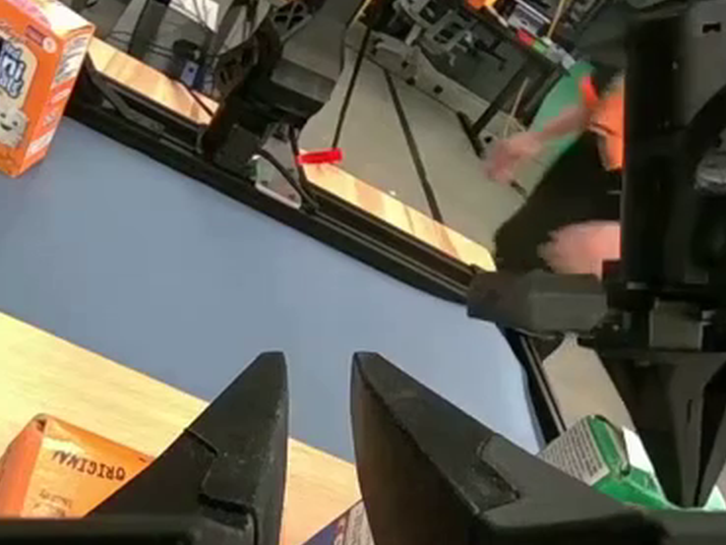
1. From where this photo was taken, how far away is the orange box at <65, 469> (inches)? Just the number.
5.5
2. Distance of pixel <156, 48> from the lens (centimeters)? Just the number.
218.8
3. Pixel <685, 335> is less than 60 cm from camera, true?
Yes
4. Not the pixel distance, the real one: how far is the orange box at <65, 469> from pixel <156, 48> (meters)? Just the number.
2.308
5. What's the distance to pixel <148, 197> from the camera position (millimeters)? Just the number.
530
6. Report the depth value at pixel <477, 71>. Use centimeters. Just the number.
448.4
